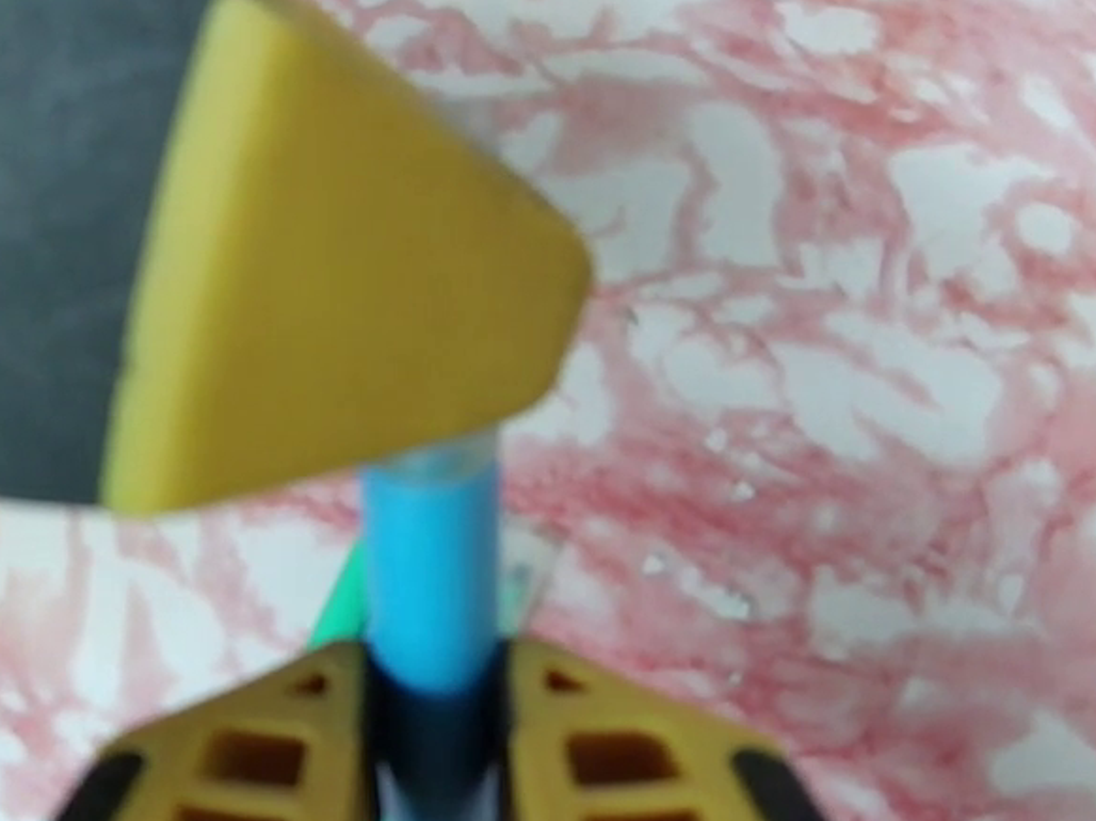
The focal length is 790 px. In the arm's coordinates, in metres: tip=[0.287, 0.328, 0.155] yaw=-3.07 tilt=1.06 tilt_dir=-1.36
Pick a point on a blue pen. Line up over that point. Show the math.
Blue pen: at (430, 563)
Spot straight below the gripper: (463, 686)
Gap right in the picture ~ 0.003 m
Gap up in the picture ~ 0.011 m
Picture right, in the arm's axes = (cos(yaw), sin(yaw)) = (cos(-3.07), sin(-3.07)) = (-0.997, -0.072)
Picture up, in the arm's axes = (-sin(yaw), cos(yaw)) = (0.072, -0.997)
Move = gap right * picture right + gap up * picture up = 0.003 * (-0.997, -0.072) + 0.011 * (0.072, -0.997) = (-0.002, -0.011) m
New position = tip + move = (0.287, 0.328) + (-0.002, -0.011) = (0.285, 0.317) m
Length of the move = sqrt((-0.002)**2 + (-0.011)**2) = 0.011 m
Lined up before moving (within 0.02 m)? 0.011 < 0.02, so yes
